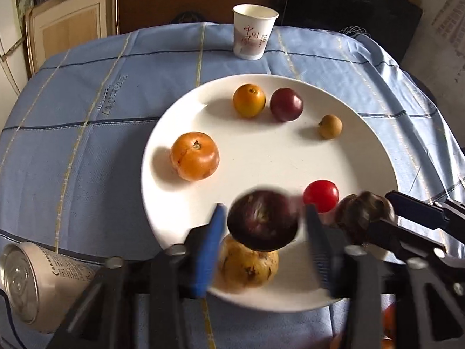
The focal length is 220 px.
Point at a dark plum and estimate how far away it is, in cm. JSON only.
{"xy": [263, 221], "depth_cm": 11.0}
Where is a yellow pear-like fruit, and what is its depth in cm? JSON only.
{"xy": [250, 264], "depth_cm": 12.4}
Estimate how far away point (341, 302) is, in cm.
15.8
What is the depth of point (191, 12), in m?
0.863
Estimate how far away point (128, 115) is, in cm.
22.9
